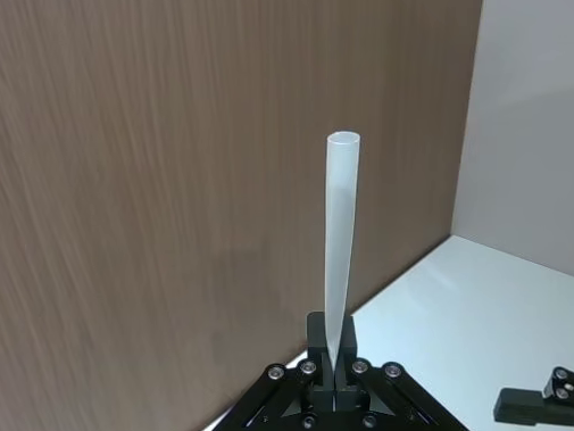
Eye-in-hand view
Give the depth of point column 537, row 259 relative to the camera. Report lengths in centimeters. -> 57.5 centimeters
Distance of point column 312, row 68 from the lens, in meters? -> 0.367 meters
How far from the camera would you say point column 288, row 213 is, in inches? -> 16.2 inches
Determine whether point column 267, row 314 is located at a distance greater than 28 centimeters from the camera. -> Yes
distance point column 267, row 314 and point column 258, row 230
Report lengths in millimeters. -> 96 millimeters
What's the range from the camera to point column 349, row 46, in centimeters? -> 38.7 centimeters
